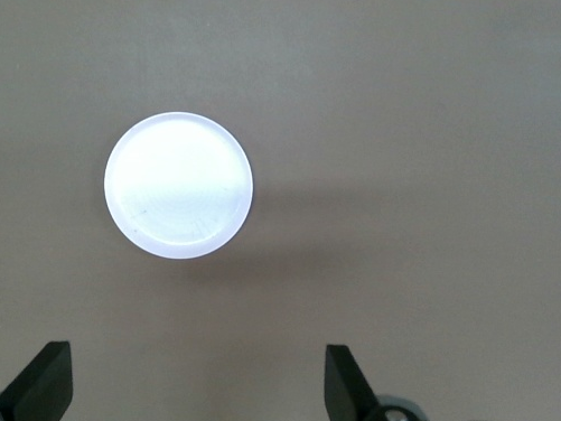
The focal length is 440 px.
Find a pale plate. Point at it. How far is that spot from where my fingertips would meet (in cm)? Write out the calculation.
Where the fingertips would meet: at (202, 355), depth ~ 16.4 cm
Pale plate: at (179, 185), depth ~ 55.5 cm
Forward = object depth - fingertip depth = 55.5 - 16.4 = 39.1 cm
Right of the fingertips ~ -5.5 cm
Down from the fingertips ~ -7.6 cm
Straight-line distance = sqrt(forward**2 + right**2 + down**2) = sqrt(39.1**2 + (-5.5)**2 + (-7.6)**2) = 40.2 cm
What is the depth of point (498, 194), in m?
0.56
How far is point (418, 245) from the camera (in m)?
0.57
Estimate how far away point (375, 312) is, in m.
0.58
